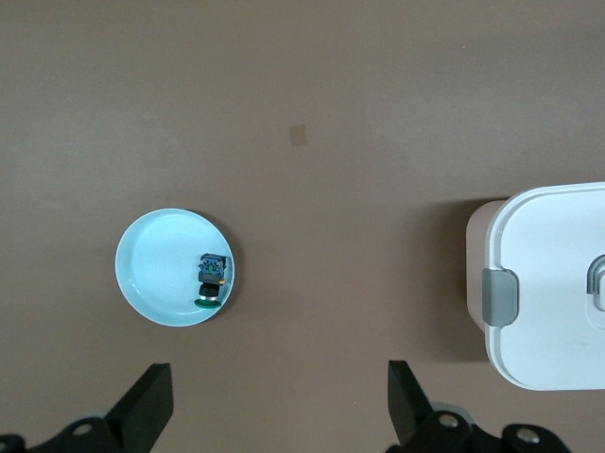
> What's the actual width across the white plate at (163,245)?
18.4 cm
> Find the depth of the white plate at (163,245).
56.7 cm
